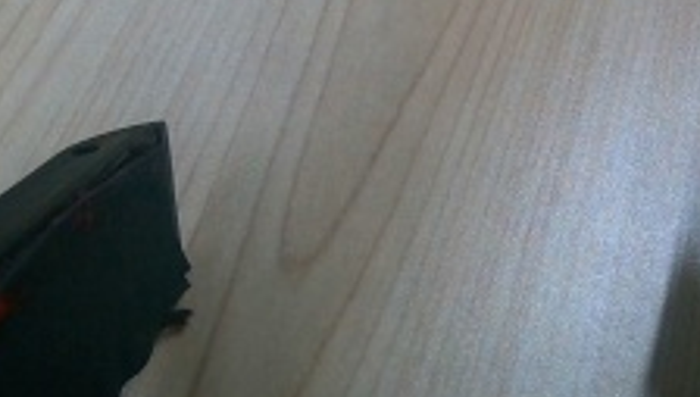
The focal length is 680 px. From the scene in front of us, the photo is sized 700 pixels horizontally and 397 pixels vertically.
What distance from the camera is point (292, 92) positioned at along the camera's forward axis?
11.4 cm

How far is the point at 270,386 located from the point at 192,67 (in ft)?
0.17

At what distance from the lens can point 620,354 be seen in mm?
99

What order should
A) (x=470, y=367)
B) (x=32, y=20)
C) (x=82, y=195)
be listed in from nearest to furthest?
(x=82, y=195) → (x=470, y=367) → (x=32, y=20)

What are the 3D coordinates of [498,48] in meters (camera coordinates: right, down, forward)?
(0.026, -0.027, 0.116)

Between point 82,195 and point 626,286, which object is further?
point 626,286

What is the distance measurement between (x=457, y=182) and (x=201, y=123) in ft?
0.14

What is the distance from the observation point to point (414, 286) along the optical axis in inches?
4.06

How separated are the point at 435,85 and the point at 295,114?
24mm

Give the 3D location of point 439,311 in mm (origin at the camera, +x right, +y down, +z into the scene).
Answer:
(13, 17, 102)

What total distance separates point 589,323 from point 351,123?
4.9cm

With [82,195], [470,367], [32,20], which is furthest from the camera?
[32,20]

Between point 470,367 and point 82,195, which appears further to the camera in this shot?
point 470,367

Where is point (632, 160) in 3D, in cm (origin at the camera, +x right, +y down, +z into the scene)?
(4.7, -0.6, 10.9)

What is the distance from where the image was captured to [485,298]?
10.2 centimetres

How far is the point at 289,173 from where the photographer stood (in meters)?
0.11

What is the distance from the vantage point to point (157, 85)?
11.5cm

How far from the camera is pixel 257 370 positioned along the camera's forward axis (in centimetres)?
10.0

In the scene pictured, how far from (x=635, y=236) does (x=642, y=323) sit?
0.01 m

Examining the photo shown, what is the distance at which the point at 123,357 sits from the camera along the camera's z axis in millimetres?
80

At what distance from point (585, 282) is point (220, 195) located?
0.06 meters

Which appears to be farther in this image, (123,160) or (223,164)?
(223,164)

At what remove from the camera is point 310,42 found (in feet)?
0.38
